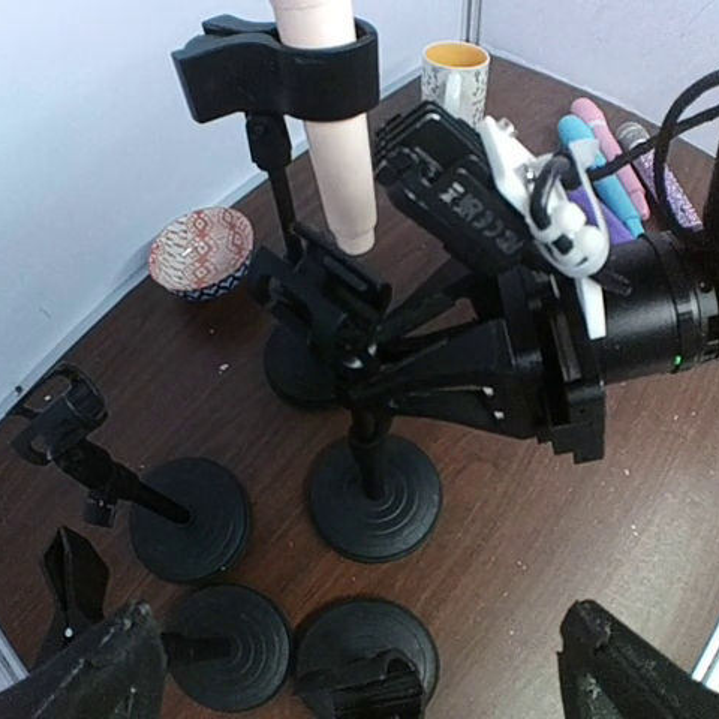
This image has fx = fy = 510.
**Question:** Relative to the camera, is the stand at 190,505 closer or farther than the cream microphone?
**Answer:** Farther.

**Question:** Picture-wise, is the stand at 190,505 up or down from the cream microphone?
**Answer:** Down.

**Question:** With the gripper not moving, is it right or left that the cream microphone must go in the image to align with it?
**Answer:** Right.

